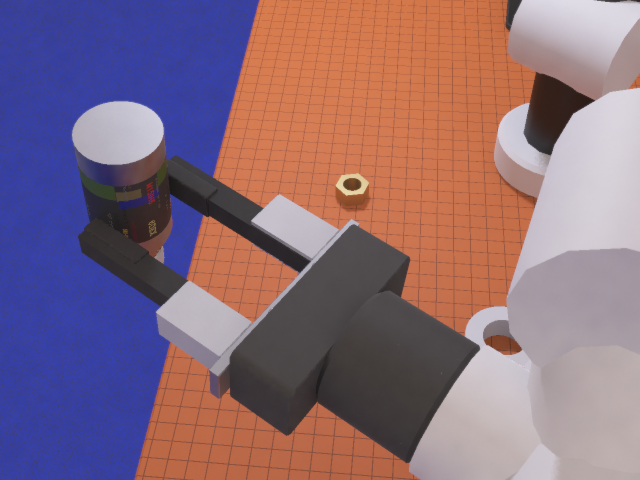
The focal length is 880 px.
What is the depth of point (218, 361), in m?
0.393
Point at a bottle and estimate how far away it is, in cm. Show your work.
Location: (125, 171)
Endpoints: (114, 102), (128, 237)
Size in pixels = √((128 - 114)² + (237 - 102)²) = 136 px
True size ≈ 6.8 cm
Depth = focal length · true size / size in pixels = 880 · 6.8 / 136 = 44.0 cm
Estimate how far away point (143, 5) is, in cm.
236.7
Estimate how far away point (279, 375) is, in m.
0.380
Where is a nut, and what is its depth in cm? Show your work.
Location: (352, 184)
Endpoints: (335, 190), (368, 190)
Size in pixels = 368 - 335 = 33 px
True size ≈ 2.8 cm
Depth = focal length · true size / size in pixels = 880 · 2.8 / 33 = 74.7 cm
